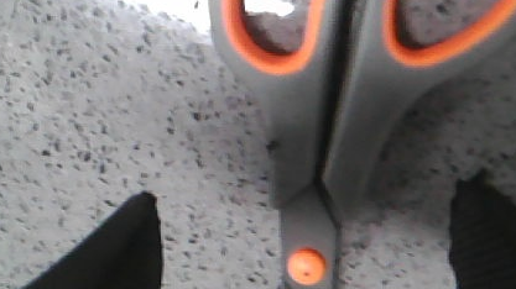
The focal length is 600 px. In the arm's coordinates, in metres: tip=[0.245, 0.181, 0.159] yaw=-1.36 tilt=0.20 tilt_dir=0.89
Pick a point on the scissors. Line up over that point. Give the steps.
Scissors: pixel (337, 51)
Going straight down, the gripper lands at: (331, 159)
Error right in the picture ≈ 0.002 m
Error up in the picture ≈ 0.028 m
Picture right, in the arm's axes = (cos(yaw), sin(yaw)) = (cos(-1.36), sin(-1.36)) = (0.209, -0.978)
Picture up, in the arm's axes = (-sin(yaw), cos(yaw)) = (0.978, 0.209)
Move = error right * picture right + error up * picture up = 0.002 * (0.209, -0.978) + 0.028 * (0.978, 0.209) = (0.028, 0.004) m
Target = tip + move = (0.245, 0.181) + (0.028, 0.004) = (0.273, 0.185) m
Length of the move = sqrt(0.028^2 + 0.004^2) = 0.028 m
Lined up to begin with (within 0.02 m)? 0.028 >= 0.02, so no
